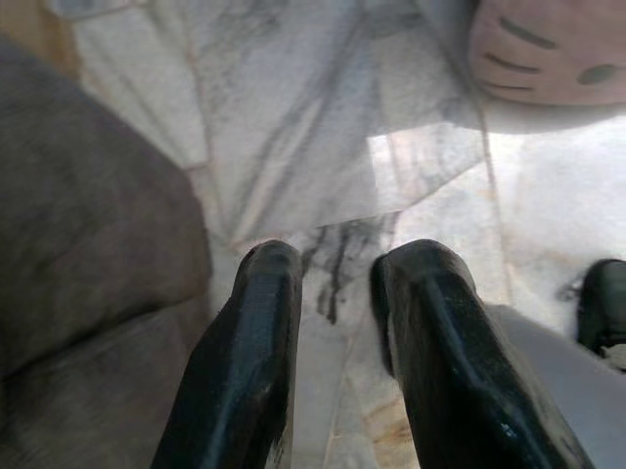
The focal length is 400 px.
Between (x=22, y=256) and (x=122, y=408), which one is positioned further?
(x=122, y=408)

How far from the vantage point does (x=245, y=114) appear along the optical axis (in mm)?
648

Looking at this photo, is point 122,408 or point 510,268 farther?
point 510,268

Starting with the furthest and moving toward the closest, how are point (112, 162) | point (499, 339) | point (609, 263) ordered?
point (609, 263)
point (112, 162)
point (499, 339)

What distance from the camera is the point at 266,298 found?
7.0cm

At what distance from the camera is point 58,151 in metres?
0.307

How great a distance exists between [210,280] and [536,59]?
551 mm

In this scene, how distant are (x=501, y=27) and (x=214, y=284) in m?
0.536

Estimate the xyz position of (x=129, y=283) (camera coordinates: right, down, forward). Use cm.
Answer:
(-17.0, 4.5, 36.0)

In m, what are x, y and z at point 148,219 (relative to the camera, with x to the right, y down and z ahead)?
(-0.174, -0.016, 0.411)

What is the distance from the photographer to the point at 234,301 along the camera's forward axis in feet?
0.235

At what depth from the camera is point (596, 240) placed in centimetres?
60.5

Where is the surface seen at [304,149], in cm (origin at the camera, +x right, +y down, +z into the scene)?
(-1.8, -13.8, 63.9)

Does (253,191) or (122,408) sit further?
(253,191)

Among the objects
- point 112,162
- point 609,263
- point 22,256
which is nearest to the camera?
point 22,256

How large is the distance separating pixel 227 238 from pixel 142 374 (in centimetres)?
32.8

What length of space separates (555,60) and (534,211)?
0.234 meters

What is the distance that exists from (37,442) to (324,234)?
44.8 cm

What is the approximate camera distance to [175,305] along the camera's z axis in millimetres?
438

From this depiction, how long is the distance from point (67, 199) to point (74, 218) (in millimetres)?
15

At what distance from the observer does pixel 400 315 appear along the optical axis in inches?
3.55

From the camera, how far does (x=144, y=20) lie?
66.6cm

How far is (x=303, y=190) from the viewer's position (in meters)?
0.639
